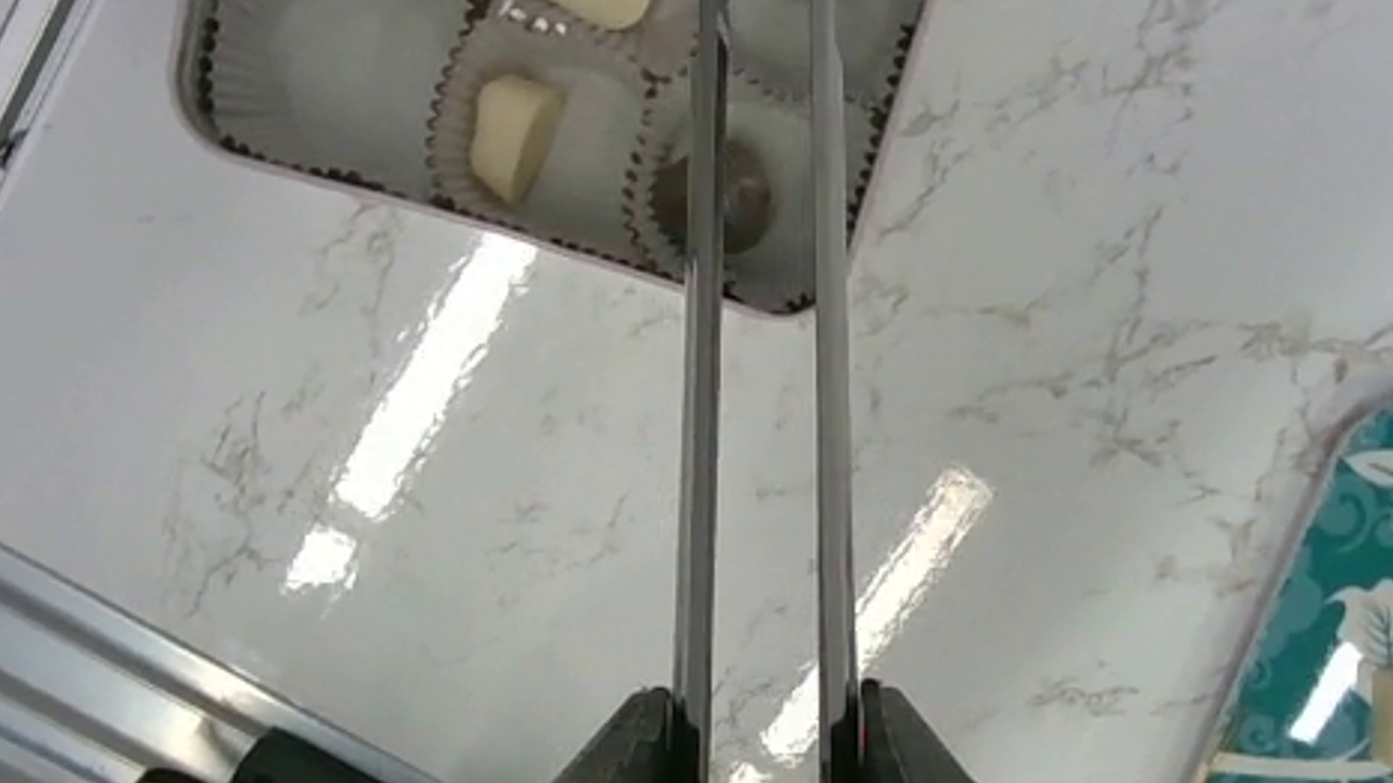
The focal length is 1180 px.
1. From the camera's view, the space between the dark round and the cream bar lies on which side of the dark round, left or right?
Left.
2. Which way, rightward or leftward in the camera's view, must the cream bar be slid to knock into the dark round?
Rightward.
